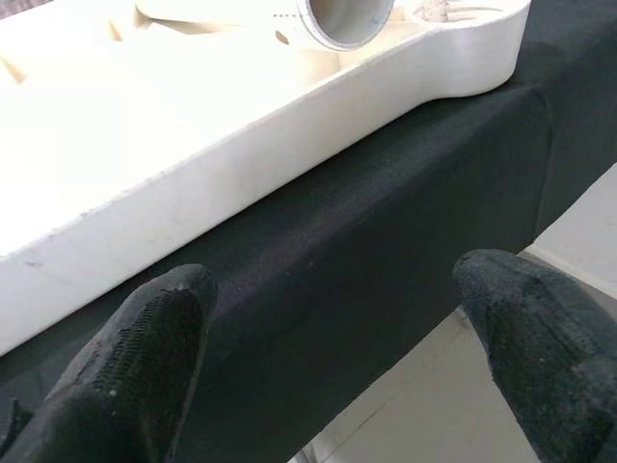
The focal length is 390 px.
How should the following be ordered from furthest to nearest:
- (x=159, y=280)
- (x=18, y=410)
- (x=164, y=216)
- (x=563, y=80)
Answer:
(x=563, y=80) > (x=164, y=216) > (x=159, y=280) > (x=18, y=410)

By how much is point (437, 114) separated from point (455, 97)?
0.056 feet

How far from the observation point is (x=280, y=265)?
0.524ft

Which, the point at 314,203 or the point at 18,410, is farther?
the point at 314,203

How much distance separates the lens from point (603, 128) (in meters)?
0.244

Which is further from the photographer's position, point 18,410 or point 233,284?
point 233,284

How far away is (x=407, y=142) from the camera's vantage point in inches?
7.44

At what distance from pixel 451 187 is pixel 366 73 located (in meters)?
0.066

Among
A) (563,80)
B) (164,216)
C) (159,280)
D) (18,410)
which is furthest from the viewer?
(563,80)

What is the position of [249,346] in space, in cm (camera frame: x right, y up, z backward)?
(-2.4, -4.5, -15.3)

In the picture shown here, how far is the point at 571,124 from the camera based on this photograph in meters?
0.224

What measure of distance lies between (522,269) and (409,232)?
0.101 meters

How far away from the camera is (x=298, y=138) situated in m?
0.164

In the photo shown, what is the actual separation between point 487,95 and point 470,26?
3.8 cm

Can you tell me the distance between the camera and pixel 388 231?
175mm

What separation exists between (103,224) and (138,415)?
89mm

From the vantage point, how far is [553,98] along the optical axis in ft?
0.681

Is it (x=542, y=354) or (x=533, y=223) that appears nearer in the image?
(x=542, y=354)

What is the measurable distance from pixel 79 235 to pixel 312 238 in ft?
0.278

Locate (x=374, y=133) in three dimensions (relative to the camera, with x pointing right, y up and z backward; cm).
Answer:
(3.2, 4.9, -19.7)

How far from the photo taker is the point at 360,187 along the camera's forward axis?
0.175 meters

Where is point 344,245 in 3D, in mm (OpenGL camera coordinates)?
(14, -6, -167)

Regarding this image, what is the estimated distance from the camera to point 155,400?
6.4 centimetres
